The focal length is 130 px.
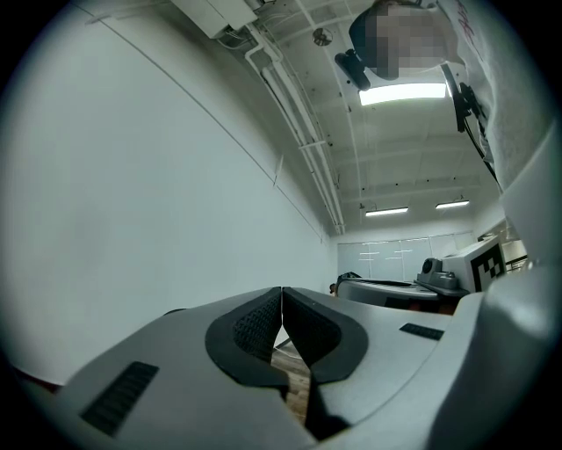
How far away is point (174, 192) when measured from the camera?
2.034 ft

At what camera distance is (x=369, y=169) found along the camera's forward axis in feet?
9.110

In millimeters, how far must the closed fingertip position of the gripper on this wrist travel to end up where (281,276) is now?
1512

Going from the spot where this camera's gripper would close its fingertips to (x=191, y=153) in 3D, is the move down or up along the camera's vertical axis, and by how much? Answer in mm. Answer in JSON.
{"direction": "up", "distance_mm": 510}

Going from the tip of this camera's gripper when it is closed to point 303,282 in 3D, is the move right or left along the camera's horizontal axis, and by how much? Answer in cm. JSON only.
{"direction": "right", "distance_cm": 35.1}

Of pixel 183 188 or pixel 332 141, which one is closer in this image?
pixel 183 188

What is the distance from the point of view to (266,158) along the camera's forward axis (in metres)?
1.479

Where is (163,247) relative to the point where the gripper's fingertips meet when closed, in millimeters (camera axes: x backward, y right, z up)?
(-441, -621, -73)

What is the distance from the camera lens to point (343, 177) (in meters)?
3.228

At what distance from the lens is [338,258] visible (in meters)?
3.829

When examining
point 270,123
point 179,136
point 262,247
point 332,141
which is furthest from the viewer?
point 332,141

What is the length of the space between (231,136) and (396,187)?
417.2 centimetres

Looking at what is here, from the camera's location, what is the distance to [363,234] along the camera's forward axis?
369.2 centimetres

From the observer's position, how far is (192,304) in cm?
63.7

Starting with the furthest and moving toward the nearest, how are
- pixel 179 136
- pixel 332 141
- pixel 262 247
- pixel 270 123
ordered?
pixel 332 141, pixel 270 123, pixel 262 247, pixel 179 136

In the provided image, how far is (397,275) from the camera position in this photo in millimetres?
2770

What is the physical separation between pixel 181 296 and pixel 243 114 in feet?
5.549

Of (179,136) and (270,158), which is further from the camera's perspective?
(270,158)

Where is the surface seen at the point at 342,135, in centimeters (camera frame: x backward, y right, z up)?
(-223.3, 121.8, 175.4)

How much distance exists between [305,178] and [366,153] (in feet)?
4.950

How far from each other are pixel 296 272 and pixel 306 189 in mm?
1628

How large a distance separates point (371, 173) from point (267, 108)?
9.273ft

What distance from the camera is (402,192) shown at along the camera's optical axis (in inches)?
111.99

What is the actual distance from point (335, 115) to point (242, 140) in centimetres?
187.8

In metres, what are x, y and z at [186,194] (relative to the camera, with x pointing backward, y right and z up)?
(-0.686, -0.567, 0.171)

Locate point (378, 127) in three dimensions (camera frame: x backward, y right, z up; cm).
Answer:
(-181.8, 182.9, 178.8)

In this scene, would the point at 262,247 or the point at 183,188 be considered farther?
the point at 262,247
